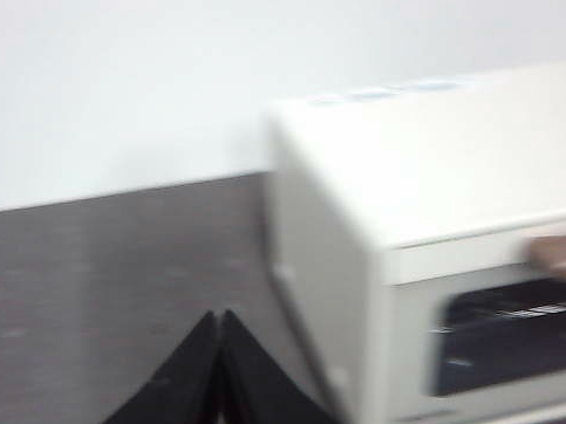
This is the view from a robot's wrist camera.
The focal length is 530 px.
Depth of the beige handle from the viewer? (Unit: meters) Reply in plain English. Looks like 0.270 m.
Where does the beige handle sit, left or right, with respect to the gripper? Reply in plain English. It's right for the beige handle.
